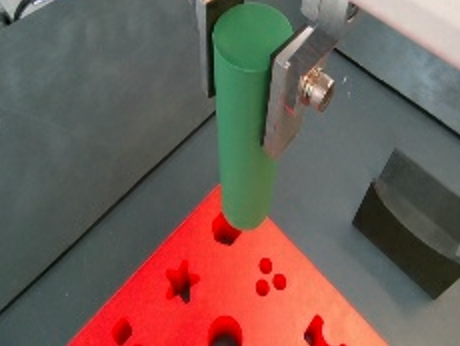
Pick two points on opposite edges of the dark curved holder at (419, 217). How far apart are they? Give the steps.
Physical size ≈ 12.0 cm
Edge pixels: (388, 256), (450, 190)
Size in the image = √((450 − 388)² + (256 − 190)²) = 91 px
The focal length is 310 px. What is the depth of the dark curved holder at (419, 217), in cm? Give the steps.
Depth = focal length × physical size ÷ size in the image = 310 × 12.0 ÷ 91 = 40.9 cm
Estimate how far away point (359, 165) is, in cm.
48.5
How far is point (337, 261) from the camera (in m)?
0.408
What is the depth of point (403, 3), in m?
0.063
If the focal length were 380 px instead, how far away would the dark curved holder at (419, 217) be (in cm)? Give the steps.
Depth = focal length × physical size ÷ size in the image = 380 × 12.0 ÷ 91 = 50.1 cm
